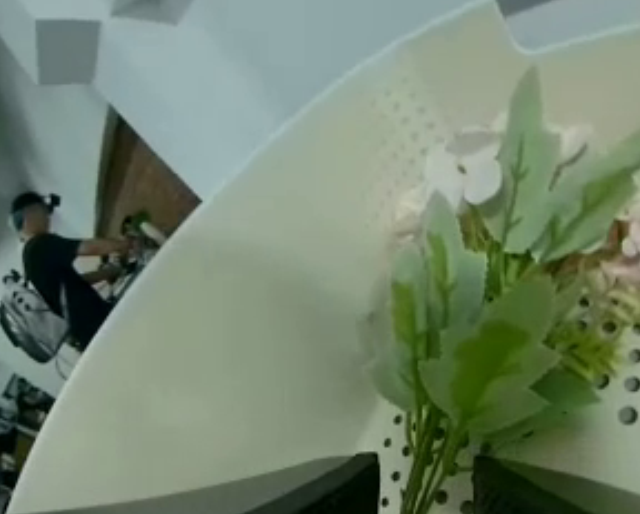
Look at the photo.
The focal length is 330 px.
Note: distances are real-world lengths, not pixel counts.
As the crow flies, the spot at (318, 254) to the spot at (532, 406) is 119mm.
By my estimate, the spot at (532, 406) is 90mm from the camera.
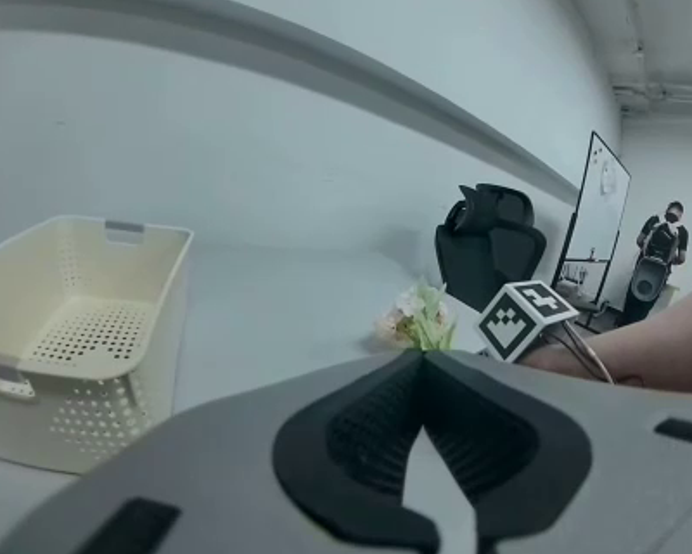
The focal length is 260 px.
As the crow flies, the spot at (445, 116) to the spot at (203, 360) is 1382mm.
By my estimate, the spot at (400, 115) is 1024mm from the camera.
